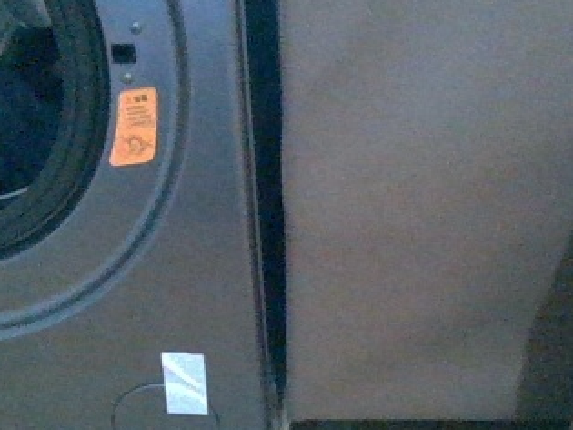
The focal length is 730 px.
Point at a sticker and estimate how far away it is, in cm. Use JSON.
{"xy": [137, 133], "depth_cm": 57.9}
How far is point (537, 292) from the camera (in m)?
0.648
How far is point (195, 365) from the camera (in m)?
0.696
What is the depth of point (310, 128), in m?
0.586
